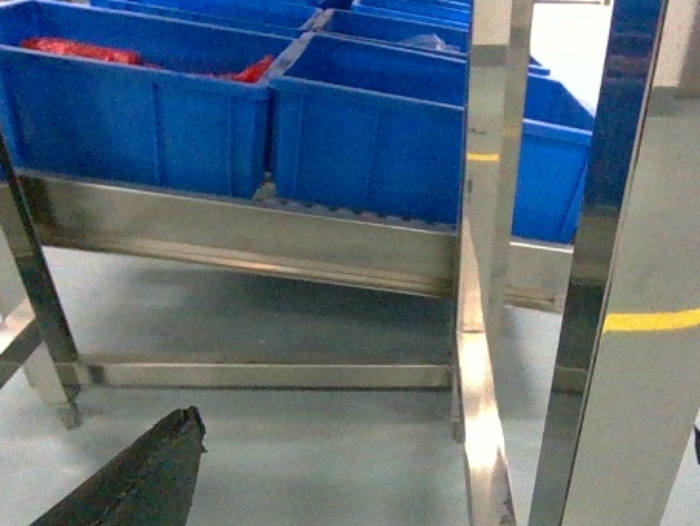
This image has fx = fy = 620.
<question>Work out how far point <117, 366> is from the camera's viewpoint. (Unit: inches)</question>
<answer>It's 37.0 inches away.</answer>
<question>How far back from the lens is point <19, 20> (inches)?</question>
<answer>Roughly 41.5 inches from the viewpoint.</answer>
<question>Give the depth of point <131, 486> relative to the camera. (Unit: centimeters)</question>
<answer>About 8.2 centimeters.</answer>
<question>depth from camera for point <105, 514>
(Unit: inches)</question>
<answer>Roughly 3.0 inches from the viewpoint.</answer>
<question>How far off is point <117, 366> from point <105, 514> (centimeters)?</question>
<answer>Somewhere around 92.8 centimeters.</answer>
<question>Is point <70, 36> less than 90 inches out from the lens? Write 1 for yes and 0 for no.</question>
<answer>1</answer>
